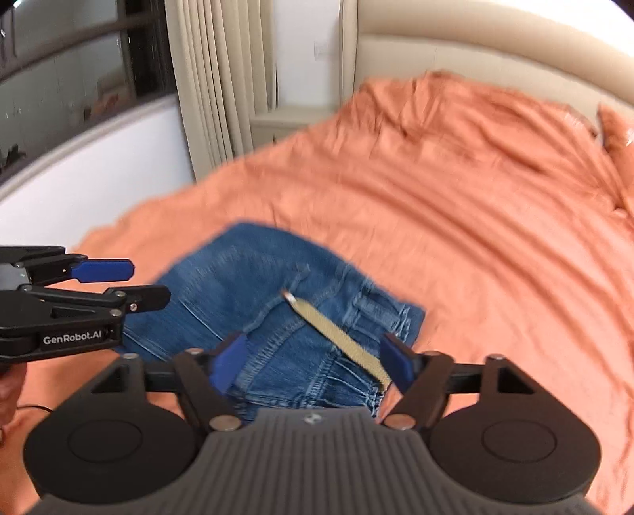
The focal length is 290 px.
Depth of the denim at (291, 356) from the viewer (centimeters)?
26.0 centimeters
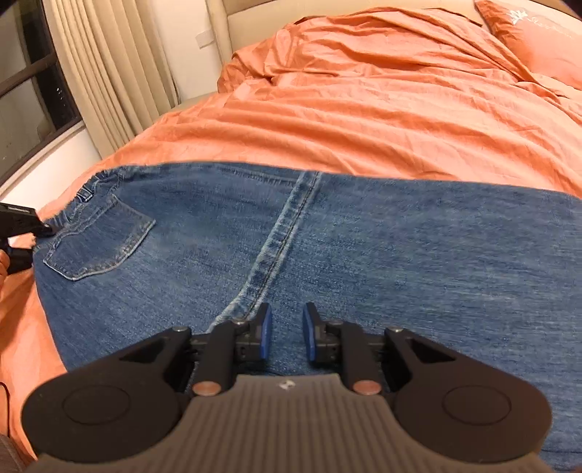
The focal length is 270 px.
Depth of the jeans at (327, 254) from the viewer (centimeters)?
18.4 centimeters
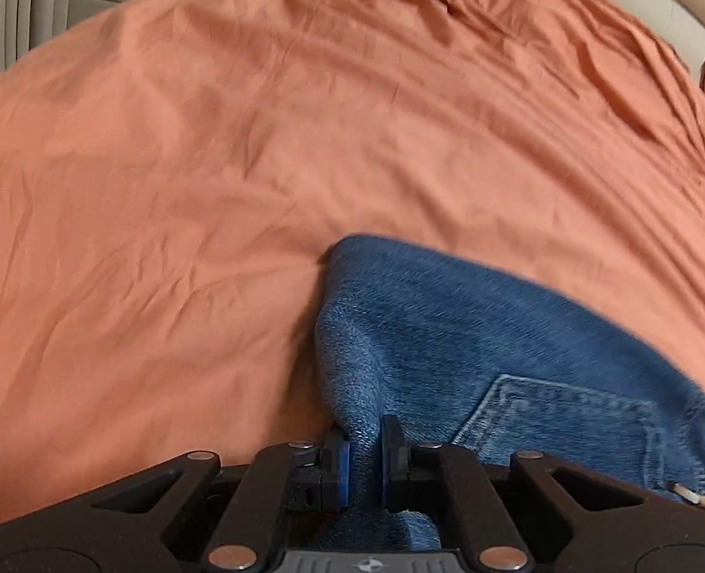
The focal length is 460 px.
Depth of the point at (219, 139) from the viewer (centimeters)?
23.1 centimeters
